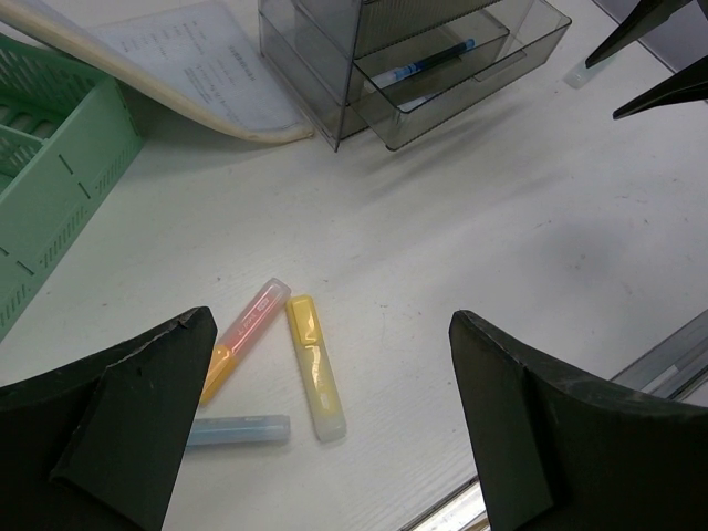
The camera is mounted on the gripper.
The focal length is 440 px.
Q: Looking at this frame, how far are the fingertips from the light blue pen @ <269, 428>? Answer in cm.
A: about 20.8 centimeters
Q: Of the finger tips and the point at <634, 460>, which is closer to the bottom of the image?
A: the point at <634, 460>
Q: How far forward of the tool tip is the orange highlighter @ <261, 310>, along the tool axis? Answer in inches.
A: about 4.8 inches
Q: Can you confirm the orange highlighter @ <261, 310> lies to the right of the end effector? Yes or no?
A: no
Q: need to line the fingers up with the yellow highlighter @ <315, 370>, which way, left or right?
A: left
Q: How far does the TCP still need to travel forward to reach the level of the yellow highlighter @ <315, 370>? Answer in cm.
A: about 7.7 centimeters
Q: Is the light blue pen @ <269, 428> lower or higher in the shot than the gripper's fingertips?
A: lower
